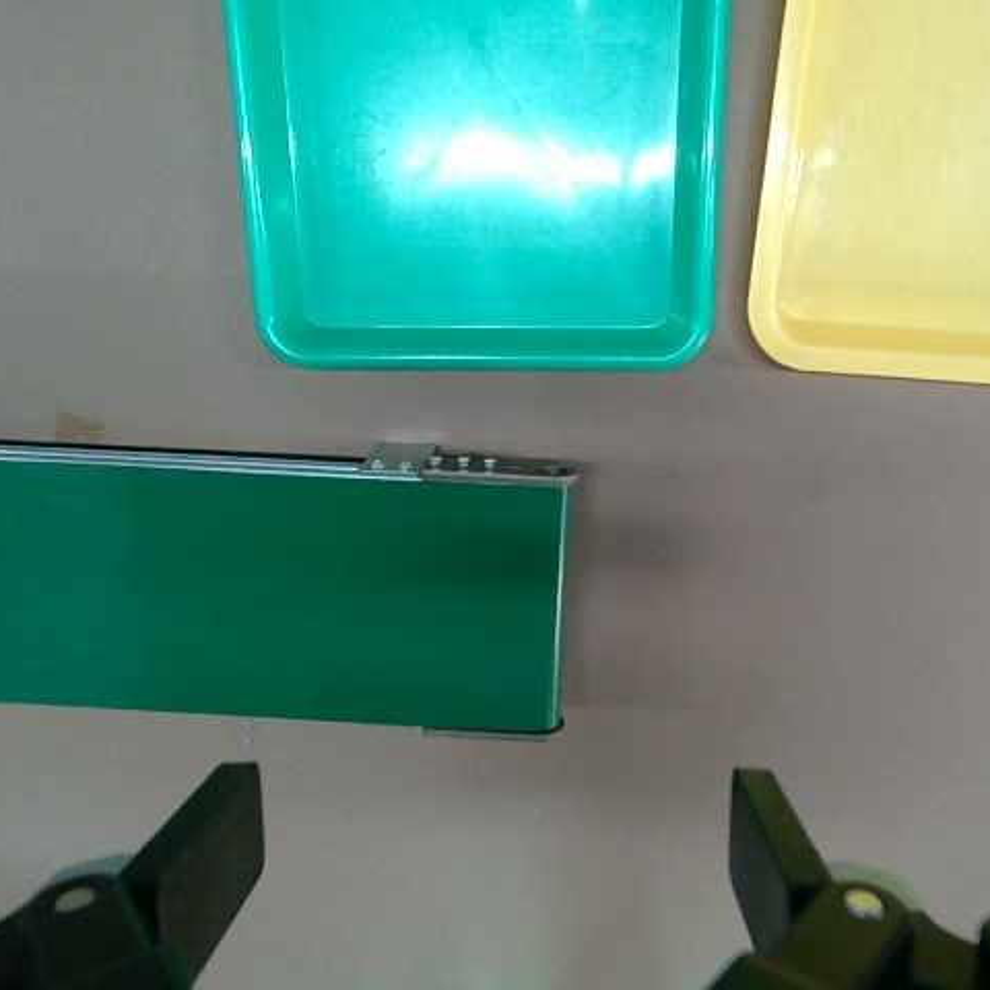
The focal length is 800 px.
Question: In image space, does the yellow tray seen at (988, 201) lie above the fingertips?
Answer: yes

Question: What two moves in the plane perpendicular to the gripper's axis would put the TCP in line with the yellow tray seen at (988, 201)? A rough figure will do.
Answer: right by 25 cm, then up by 19 cm

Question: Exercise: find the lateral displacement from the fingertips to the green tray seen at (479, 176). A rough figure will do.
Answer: left by 3 cm

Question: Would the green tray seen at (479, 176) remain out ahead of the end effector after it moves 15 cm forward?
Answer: yes

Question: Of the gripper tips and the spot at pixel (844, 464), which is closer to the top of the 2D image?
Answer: the spot at pixel (844, 464)

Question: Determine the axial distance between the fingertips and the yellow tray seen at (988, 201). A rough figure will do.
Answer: about 29 cm

